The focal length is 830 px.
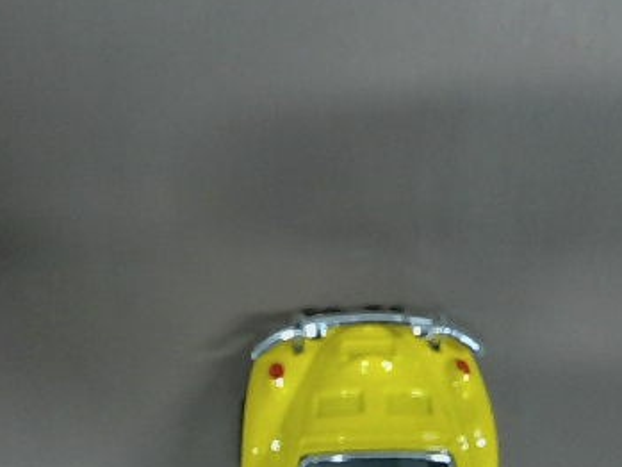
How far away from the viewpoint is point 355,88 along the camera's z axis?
0.501ft

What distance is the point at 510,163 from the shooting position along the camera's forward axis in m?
0.159

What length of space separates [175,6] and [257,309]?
58 mm

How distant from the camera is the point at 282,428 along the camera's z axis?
138 mm

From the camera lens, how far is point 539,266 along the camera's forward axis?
164mm

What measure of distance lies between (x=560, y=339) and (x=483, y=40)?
6.2 cm

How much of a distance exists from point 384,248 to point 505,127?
3.2 centimetres

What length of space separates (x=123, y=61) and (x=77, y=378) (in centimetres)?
6.2

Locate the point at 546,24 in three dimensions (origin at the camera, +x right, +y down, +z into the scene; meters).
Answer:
(0.043, -0.038, 0.153)

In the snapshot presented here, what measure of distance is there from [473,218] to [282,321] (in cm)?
4.2

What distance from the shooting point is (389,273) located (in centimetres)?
16.2

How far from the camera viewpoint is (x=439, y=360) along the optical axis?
0.145 m

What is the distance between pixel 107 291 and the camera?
0.516 ft

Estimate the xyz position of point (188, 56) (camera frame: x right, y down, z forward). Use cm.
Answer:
(-2.2, -3.1, 14.9)

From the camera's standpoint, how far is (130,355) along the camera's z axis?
0.161 metres

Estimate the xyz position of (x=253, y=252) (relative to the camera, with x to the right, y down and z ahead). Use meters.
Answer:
(-0.011, 0.004, 0.158)

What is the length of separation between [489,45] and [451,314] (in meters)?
0.052

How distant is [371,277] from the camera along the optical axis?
162 mm
